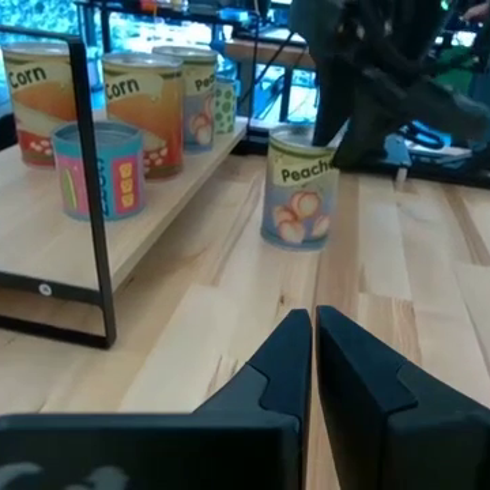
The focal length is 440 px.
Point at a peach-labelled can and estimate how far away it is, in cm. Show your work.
Position in the image: (300, 192)
Edge pixels: (297, 249), (305, 126)
Span in the image = √((305 − 297)² + (249 − 126)²) = 123 px
Real span ≈ 11.0 cm
Depth = focal length × real span ÷ span in the image = 440 × 11.0 ÷ 123 = 39.3 cm
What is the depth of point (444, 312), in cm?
34.4
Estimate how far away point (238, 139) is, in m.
0.549
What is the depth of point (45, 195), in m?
0.351
